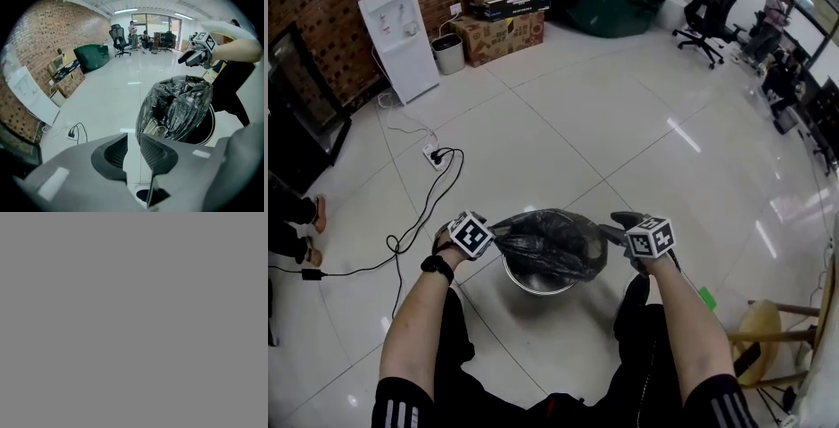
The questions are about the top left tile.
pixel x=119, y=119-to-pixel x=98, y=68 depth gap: 0.99 meters.
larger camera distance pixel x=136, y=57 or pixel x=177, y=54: Pixel x=177, y=54.
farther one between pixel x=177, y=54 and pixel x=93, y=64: Pixel x=177, y=54.
